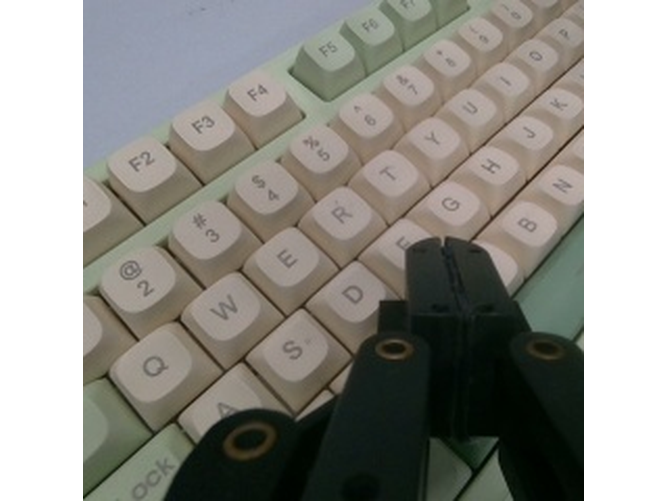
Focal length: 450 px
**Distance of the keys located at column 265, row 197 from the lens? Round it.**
12 centimetres

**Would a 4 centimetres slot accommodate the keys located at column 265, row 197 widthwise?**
yes

